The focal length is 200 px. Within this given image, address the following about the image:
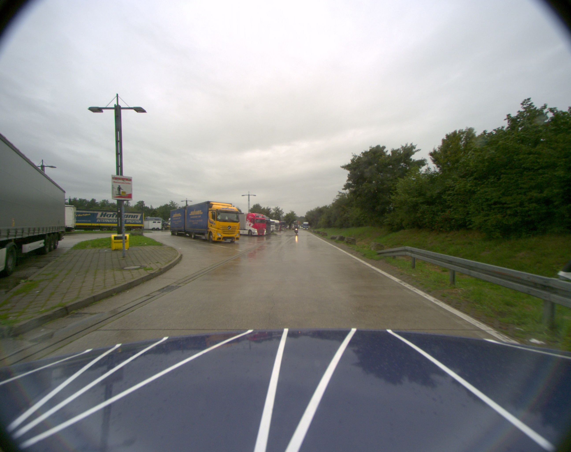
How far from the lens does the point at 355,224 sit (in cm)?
2800

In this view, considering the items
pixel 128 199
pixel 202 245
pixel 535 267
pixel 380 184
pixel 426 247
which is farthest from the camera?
pixel 380 184

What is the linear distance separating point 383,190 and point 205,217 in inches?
693

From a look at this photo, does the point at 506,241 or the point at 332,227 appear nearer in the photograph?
the point at 506,241

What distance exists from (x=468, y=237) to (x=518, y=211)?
3.05m

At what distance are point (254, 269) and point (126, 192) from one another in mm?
6350

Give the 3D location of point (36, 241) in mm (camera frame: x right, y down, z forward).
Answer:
(-12254, 640, 9837)

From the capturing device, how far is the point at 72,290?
4919 millimetres

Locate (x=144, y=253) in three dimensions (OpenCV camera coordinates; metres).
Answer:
(-7.59, 1.32, 10.68)

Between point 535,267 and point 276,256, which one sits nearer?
point 535,267

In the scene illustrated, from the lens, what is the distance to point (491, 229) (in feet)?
24.9

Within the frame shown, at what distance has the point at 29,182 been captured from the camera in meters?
7.63

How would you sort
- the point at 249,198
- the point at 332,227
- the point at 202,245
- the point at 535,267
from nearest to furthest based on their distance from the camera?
the point at 535,267
the point at 202,245
the point at 332,227
the point at 249,198

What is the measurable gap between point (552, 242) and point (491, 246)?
1.54 meters

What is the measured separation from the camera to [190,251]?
44.1 ft

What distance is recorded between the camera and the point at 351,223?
93.0 ft

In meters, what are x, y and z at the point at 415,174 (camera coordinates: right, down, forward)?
(9.20, -3.82, 14.37)

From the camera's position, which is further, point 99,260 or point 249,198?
point 249,198

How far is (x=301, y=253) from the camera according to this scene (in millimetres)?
12571

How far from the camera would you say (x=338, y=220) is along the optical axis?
119 ft

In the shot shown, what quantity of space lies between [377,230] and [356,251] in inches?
335

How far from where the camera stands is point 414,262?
21.2 ft

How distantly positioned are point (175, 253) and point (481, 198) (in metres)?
14.7
